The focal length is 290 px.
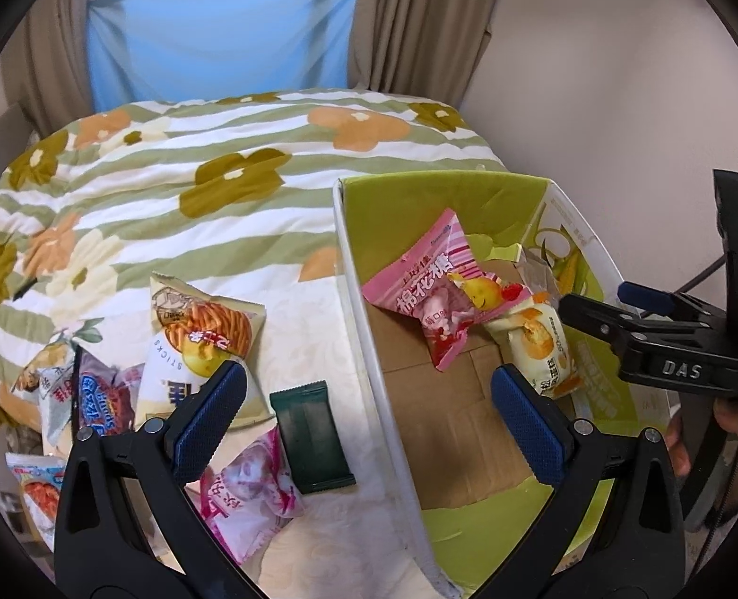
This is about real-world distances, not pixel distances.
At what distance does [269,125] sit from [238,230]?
1.308 ft

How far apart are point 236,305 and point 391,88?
4.210 ft

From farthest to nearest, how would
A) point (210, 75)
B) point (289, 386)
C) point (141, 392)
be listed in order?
1. point (210, 75)
2. point (289, 386)
3. point (141, 392)

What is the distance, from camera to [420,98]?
39.75 inches

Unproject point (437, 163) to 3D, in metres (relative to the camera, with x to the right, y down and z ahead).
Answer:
(0.197, -0.387, 0.749)

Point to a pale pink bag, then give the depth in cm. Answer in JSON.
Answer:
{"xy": [250, 494], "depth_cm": 15.7}

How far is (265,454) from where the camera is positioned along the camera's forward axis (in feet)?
0.632

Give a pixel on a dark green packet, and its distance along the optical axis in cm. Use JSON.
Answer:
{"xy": [311, 440], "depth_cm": 22.5}

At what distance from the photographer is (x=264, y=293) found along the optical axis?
302 millimetres

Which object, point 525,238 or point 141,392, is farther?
point 525,238

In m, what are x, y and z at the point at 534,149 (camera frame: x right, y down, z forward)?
(0.588, -0.520, 0.802)

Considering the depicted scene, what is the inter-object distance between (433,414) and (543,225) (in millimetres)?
247

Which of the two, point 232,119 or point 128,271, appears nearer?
point 128,271

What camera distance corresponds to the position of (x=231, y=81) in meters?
0.914

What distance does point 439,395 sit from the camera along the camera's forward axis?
0.872 ft

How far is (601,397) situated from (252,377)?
35.7 cm

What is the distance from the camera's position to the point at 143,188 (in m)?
0.552

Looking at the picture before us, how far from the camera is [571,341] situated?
0.274 m

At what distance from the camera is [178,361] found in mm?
175

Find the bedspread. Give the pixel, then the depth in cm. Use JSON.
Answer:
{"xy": [229, 149], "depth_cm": 63.5}
